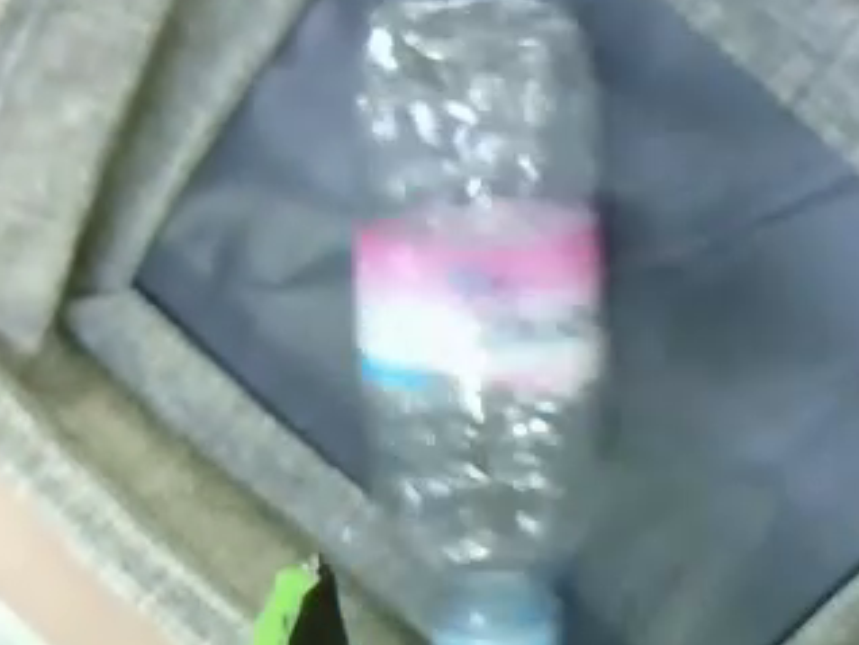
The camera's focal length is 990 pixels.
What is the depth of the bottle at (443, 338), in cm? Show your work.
Actual span ~ 5.5 cm
Edges: (357, 338), (601, 338)
Apparent span = 601 - 357 = 244 px
Depth = focal length * actual span / apparent span = 990 * 5.5 / 244 = 22.3 cm
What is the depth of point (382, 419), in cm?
22.6
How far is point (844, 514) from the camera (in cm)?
24.9
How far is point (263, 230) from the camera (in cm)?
26.9
